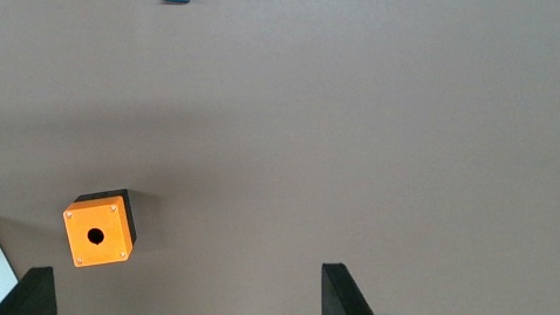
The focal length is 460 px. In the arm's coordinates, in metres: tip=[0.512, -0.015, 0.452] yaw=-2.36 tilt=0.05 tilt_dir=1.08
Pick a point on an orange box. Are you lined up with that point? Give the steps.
Orange box: at (100, 224)
Where the gripper would land: (222, 108)
Offset right in the image ~ -0.156 m
Offset up in the image ~ -0.139 m
Image right, in the arm's axes = (cos(yaw), sin(yaw)) = (cos(-2.36), sin(-2.36)) = (-0.710, -0.704)
Image up, in the arm's axes = (-sin(yaw), cos(yaw)) = (0.704, -0.710)
Move = offset right * image right + offset up * image up = -0.156 * (-0.710, -0.704) + (-0.139) * (0.704, -0.710) = (0.013, 0.209) m
Goal = tip + move = (0.512, -0.015) + (0.013, 0.209) = (0.525, 0.194) m
Length of the move = sqrt(0.013**2 + 0.209**2) = 0.209 m
Lined up (within 0.02 m)? 0.209 >= 0.02, so no
